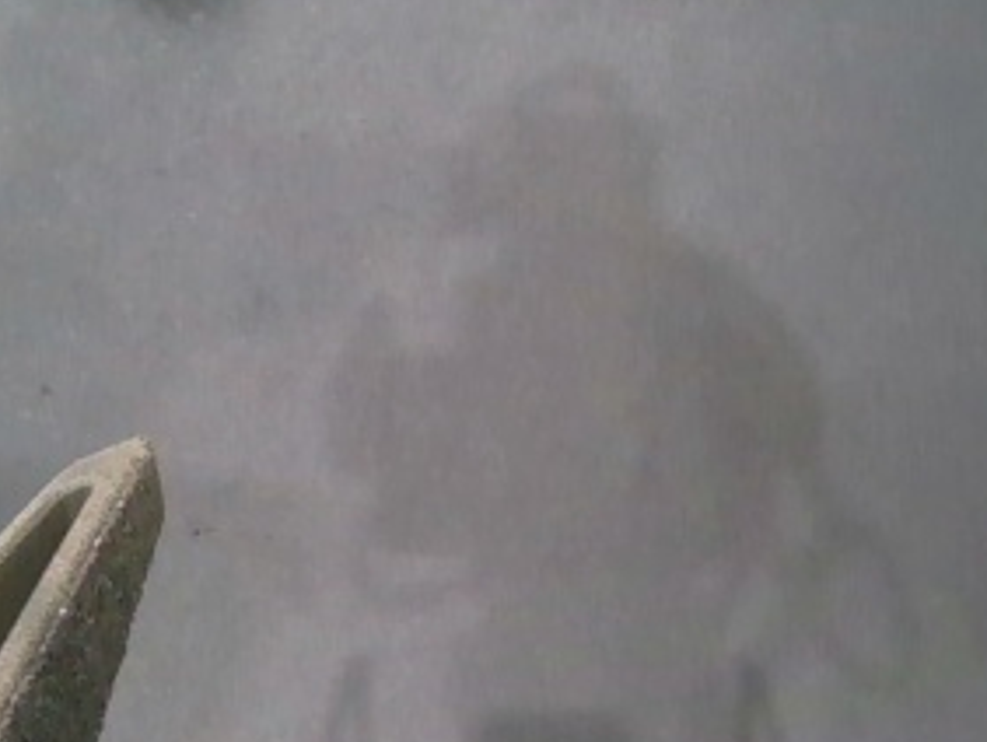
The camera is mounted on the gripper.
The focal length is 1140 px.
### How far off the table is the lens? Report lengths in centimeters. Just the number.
30.6

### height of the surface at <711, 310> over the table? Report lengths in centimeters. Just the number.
0.0

